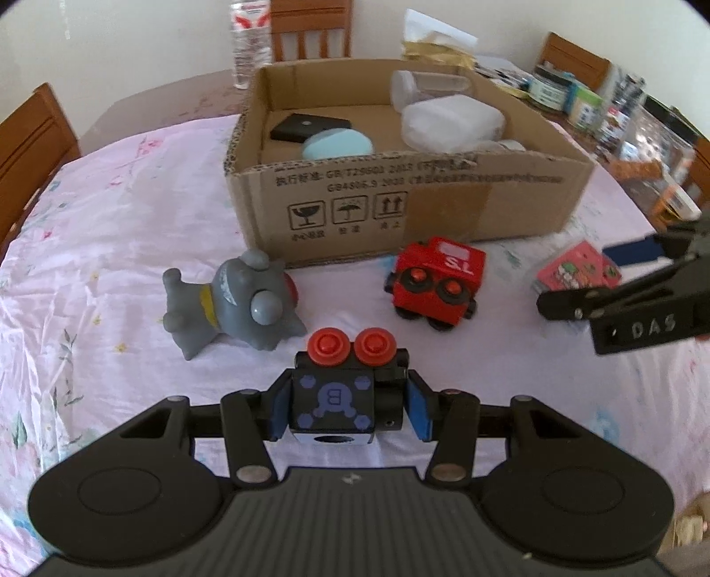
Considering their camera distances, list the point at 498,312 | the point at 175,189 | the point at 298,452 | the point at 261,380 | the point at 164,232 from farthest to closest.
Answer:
the point at 175,189 > the point at 164,232 > the point at 498,312 > the point at 261,380 > the point at 298,452

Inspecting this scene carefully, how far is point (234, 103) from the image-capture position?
0.39 meters

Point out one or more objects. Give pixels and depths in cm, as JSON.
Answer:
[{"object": "red toy train car", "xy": [437, 279], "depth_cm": 17.9}, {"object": "black toy train car", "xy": [330, 399], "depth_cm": 12.6}, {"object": "cardboard box", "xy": [399, 199], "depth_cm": 18.1}]

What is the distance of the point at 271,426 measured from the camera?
0.10m

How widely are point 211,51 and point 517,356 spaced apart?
53.04 inches

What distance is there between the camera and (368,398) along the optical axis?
0.412 ft

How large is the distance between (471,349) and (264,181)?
14.5cm

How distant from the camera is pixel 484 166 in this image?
0.17 m

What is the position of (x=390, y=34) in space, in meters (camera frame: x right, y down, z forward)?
(0.155, -1.034, 0.988)

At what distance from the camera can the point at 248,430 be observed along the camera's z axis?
77 mm

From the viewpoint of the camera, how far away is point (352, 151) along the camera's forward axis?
0.23 m

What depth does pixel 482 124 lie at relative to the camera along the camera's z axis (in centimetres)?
24.1

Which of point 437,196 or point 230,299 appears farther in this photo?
point 437,196

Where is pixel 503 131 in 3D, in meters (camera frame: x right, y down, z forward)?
(0.157, -0.172, 0.285)

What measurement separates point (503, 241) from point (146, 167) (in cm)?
35.5

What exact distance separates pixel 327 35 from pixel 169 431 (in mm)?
1307

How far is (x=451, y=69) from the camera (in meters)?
0.32

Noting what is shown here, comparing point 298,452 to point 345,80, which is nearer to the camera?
point 298,452
